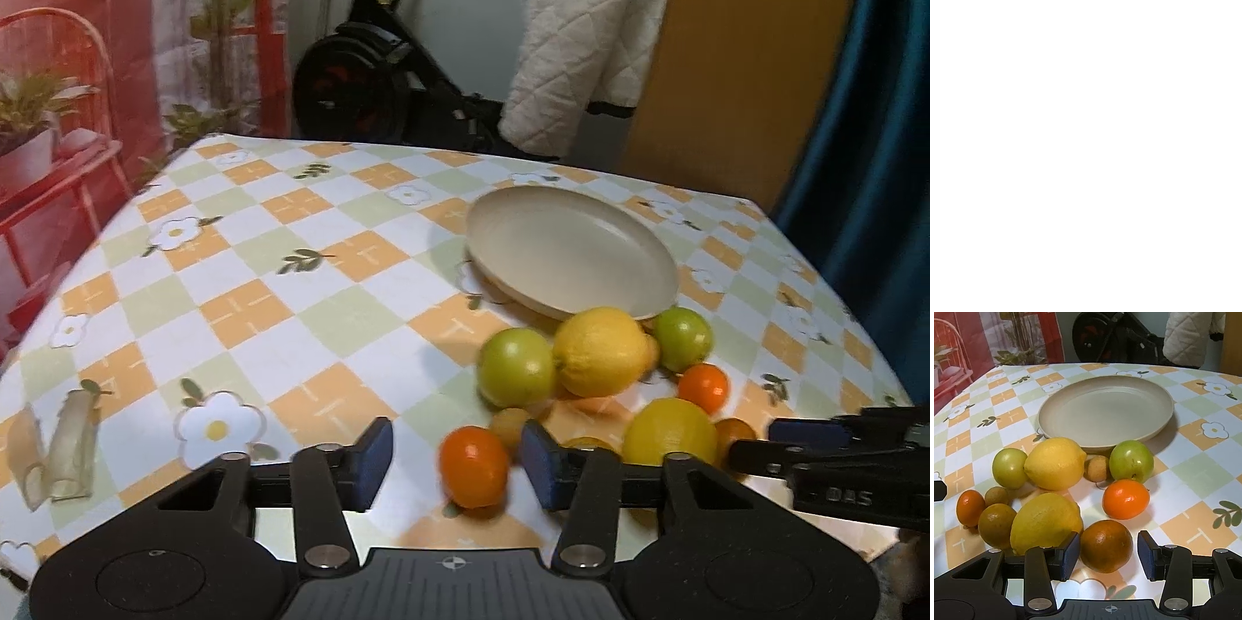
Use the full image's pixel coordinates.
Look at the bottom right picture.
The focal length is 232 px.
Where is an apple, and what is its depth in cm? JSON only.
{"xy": [1131, 460], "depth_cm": 22.7}
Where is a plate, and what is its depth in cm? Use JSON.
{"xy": [1106, 411], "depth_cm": 34.7}
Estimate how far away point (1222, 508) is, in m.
0.220
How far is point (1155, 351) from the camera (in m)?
0.954
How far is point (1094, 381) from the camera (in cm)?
38.5
